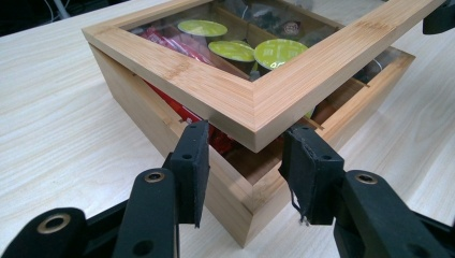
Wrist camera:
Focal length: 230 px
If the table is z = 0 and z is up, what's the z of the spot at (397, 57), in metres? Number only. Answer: 0.073
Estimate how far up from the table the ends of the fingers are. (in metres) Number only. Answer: 0.105
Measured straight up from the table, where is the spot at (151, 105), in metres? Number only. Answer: 0.074
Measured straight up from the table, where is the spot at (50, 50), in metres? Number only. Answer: 0.000
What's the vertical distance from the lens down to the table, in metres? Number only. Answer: 0.197
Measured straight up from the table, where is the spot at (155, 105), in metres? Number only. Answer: 0.074
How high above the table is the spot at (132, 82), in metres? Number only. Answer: 0.074
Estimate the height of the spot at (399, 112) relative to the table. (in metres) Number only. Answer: 0.000
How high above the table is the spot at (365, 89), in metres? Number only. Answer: 0.074
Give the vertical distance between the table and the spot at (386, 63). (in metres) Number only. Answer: 0.072
